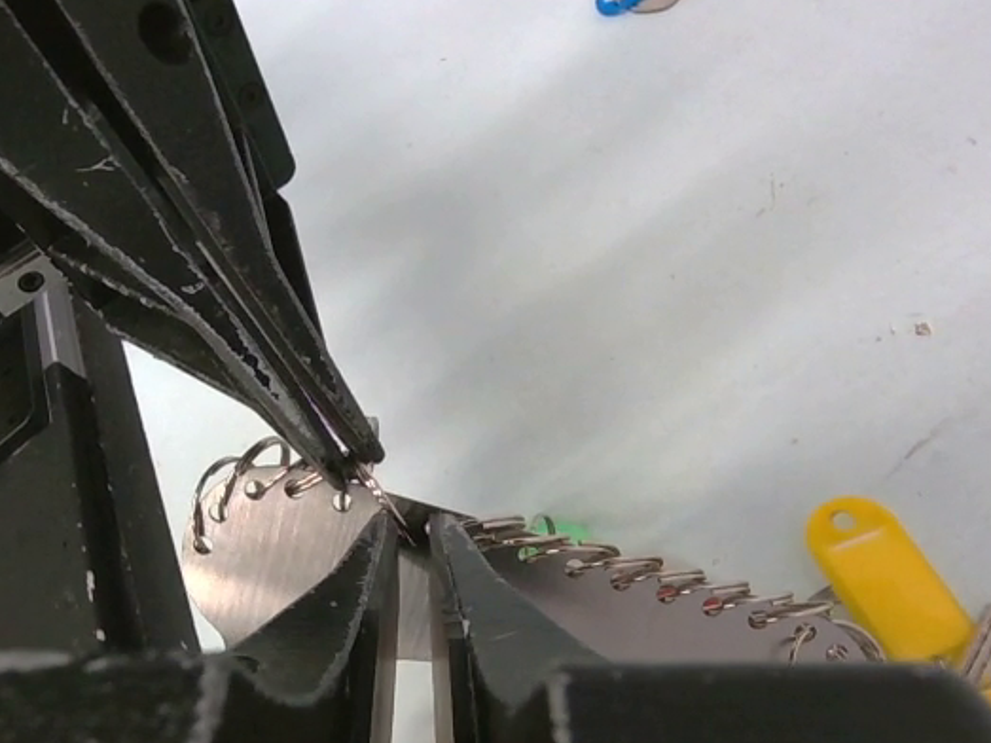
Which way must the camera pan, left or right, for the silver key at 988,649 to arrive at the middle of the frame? right
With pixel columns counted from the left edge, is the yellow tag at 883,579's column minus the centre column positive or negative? positive
